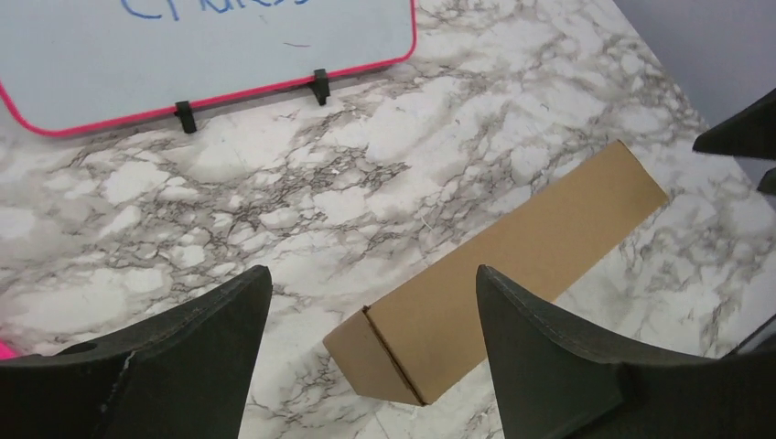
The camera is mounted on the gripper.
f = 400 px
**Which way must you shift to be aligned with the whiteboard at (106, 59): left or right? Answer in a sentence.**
With respect to the fingers, the whiteboard at (106, 59) is located on the left.

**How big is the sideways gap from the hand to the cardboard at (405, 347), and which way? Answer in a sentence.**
The sideways correction needed to align the end effector with the cardboard at (405, 347) is 0.015 m right.

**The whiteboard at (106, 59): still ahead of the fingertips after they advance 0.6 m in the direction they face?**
No

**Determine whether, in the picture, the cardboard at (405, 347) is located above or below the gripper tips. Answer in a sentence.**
The cardboard at (405, 347) appears below the gripper tips in the picture.

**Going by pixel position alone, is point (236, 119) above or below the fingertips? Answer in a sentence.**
In the picture, point (236, 119) is above the fingertips.

